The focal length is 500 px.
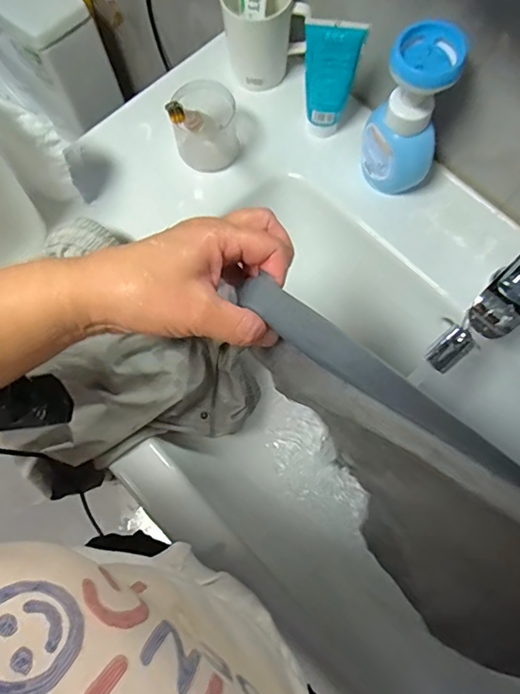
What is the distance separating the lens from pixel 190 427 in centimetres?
55.9

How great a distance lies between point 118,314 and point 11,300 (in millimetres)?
55

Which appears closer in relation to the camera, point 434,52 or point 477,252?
point 434,52

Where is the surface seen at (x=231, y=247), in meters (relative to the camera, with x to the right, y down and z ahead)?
(-0.016, -0.056, 0.285)

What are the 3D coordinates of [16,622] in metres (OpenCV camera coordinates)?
(-0.089, 0.100, 0.178)

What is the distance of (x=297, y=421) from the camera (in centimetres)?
65.0

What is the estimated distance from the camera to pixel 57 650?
0.582 feet

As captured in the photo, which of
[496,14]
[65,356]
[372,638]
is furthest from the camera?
[372,638]

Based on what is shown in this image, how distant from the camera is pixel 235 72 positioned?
2.107 feet

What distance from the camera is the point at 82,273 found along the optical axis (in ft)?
0.88

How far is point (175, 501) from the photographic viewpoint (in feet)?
1.66

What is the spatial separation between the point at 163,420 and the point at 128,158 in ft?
1.10

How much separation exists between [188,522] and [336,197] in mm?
441

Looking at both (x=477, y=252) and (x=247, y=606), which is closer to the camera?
(x=247, y=606)

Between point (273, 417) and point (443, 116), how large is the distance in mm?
404

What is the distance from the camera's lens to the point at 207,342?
0.56m

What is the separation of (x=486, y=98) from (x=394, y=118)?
0.318 feet

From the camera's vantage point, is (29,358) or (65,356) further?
(65,356)

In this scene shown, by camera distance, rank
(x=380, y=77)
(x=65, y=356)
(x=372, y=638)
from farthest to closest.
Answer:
1. (x=380, y=77)
2. (x=372, y=638)
3. (x=65, y=356)

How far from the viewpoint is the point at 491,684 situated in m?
0.50

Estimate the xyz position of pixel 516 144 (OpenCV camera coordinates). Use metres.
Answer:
(0.264, -0.209, 0.528)

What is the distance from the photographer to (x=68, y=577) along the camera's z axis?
0.21m

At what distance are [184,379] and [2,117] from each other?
29.8 centimetres
